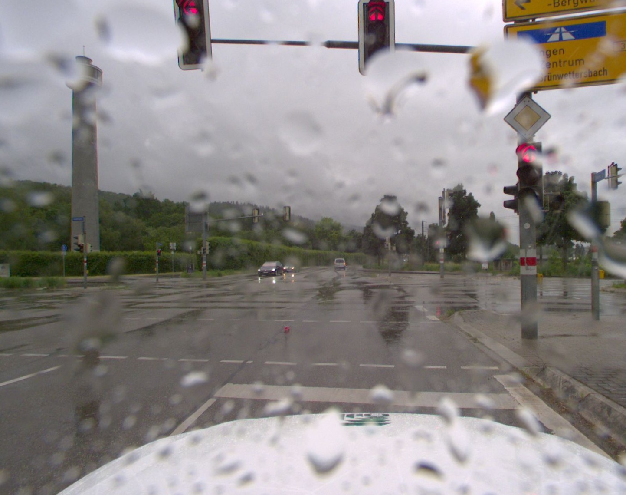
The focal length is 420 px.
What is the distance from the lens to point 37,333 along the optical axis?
9.65 metres

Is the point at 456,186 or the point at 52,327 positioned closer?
the point at 52,327

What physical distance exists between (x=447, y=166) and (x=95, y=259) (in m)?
48.0

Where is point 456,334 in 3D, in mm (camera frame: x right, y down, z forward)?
(2789, 1649, 7832)

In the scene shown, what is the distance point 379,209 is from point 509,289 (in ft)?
158

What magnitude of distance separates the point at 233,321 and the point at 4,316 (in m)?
7.68

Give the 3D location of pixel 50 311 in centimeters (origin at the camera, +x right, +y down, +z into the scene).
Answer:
(-805, 199, 1386)

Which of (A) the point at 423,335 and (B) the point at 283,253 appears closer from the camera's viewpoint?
(A) the point at 423,335

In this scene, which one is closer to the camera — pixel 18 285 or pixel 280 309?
pixel 280 309

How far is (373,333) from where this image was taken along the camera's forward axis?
821cm

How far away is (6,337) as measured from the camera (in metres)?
9.39

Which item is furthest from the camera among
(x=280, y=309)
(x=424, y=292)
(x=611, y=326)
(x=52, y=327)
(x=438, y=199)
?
(x=438, y=199)

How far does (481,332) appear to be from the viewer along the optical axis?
785cm

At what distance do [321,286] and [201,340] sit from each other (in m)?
14.6

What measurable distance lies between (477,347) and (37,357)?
7.08 m

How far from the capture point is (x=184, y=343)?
7.84m

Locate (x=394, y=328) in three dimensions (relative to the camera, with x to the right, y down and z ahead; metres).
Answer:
(1.78, 1.70, 8.78)

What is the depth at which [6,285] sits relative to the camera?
2727 centimetres

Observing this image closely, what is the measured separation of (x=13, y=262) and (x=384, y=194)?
41.0m

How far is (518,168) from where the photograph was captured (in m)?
7.23

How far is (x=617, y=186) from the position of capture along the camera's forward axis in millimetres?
21325

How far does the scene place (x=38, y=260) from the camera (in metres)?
45.9

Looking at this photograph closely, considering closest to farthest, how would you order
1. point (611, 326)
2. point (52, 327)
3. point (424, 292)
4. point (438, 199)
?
point (611, 326) < point (52, 327) < point (424, 292) < point (438, 199)
